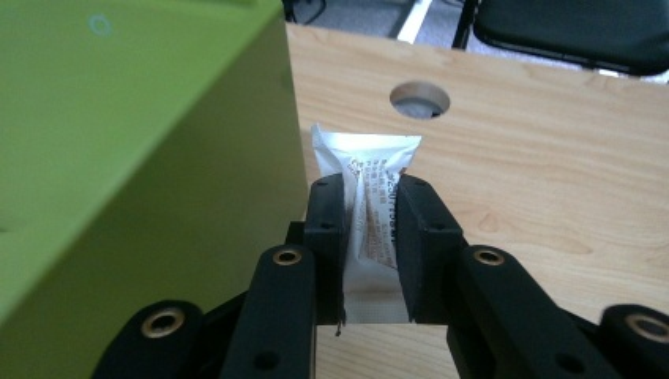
does the camera sit more than 3.6 cm from the green lid at (119, 150)
(yes/no)
Answer:
Yes
Estimate how far from the lens point (245, 237) is. No need to be exact.
Answer:
Around 14 cm
How much is the distance from the green lid at (119, 150) to point (245, 237)? No need to be exact.
Answer:
Around 7 cm
Which is nearer to the camera, would you say: point (355, 248) or point (284, 166)?
Answer:
Point (355, 248)
Please tell me the depth of point (458, 292) as seen from the camera. No need to be exact.
Answer:
Around 7 cm
